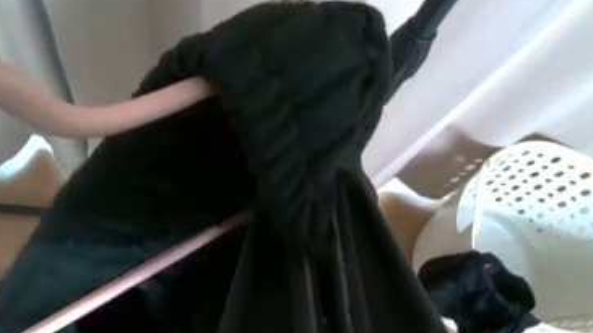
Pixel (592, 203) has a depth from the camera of 107 centimeters.
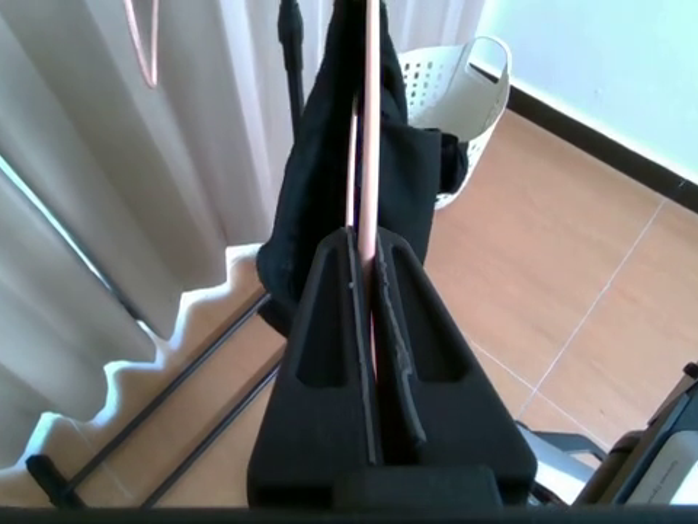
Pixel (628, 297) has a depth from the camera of 128 centimeters.
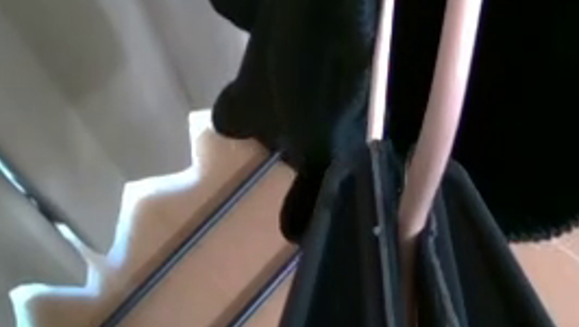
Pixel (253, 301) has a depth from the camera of 117 centimeters.
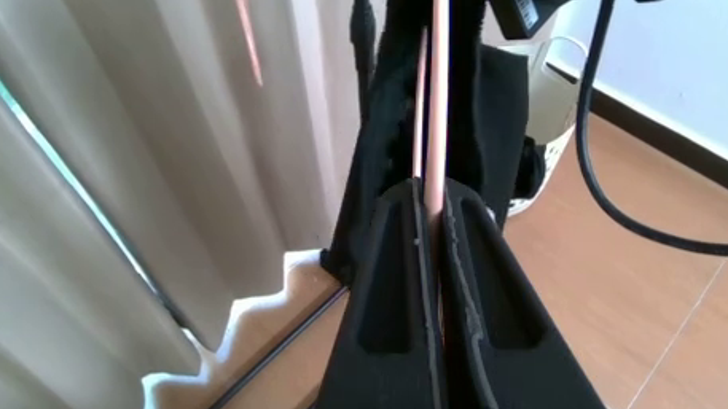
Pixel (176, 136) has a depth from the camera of 85 centimeters.
